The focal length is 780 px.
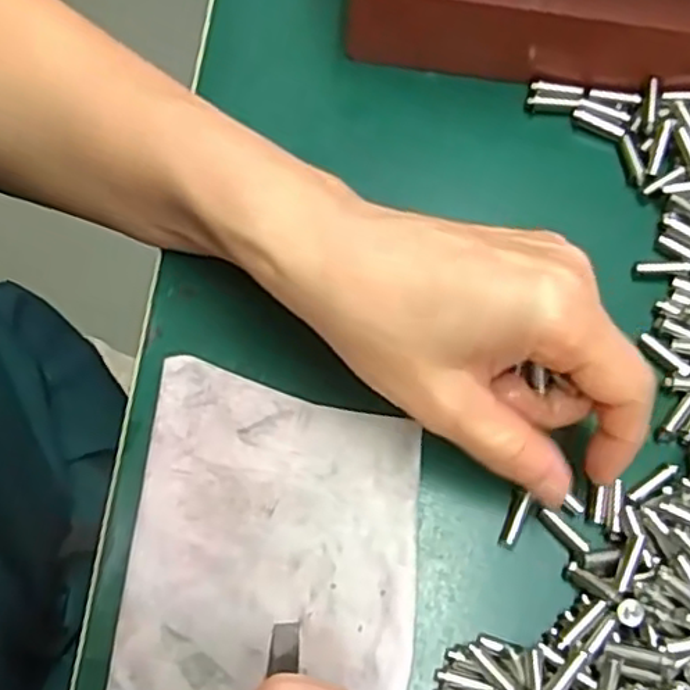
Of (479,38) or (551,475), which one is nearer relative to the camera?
(551,475)

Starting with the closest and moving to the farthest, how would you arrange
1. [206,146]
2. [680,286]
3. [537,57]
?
[206,146]
[680,286]
[537,57]

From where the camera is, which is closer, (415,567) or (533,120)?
(415,567)

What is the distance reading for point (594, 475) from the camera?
0.24m

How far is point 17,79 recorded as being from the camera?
0.28 metres

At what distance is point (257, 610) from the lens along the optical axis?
24.3 centimetres

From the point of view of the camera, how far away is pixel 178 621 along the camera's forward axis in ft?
0.79

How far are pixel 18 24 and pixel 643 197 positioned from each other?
0.23 metres

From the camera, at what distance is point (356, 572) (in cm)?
24.7

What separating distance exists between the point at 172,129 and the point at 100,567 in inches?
5.49

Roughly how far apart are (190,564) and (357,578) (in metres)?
0.05

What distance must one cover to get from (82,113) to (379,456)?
14.7cm

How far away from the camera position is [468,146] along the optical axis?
33.5cm

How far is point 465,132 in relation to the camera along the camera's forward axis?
1.099ft

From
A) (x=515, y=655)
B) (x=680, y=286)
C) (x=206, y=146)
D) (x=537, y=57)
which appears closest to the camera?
(x=515, y=655)

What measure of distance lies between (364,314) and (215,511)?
85 millimetres

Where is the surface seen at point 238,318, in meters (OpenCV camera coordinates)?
(-0.038, -0.008, 0.288)

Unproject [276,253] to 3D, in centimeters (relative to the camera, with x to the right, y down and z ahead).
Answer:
(-1.9, -2.5, 23.4)

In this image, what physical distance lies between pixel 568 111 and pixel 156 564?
235 millimetres

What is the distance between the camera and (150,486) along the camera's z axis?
0.841 ft

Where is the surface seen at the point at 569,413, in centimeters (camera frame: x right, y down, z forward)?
(7.2, 2.2, 24.5)

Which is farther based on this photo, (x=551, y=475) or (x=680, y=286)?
(x=680, y=286)

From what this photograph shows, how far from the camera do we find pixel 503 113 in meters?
0.33
